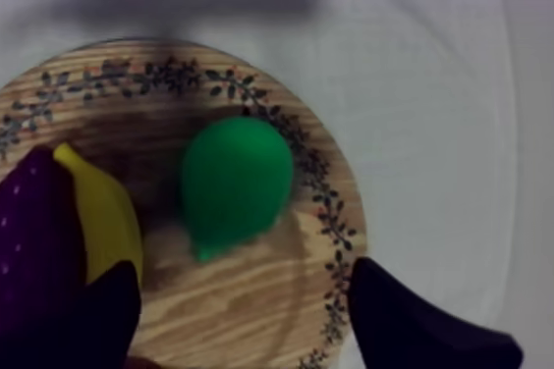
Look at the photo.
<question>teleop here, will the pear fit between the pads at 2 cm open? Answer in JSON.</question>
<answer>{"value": false}</answer>
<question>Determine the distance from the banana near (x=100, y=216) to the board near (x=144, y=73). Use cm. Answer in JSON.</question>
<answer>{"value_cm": 8.3}</answer>
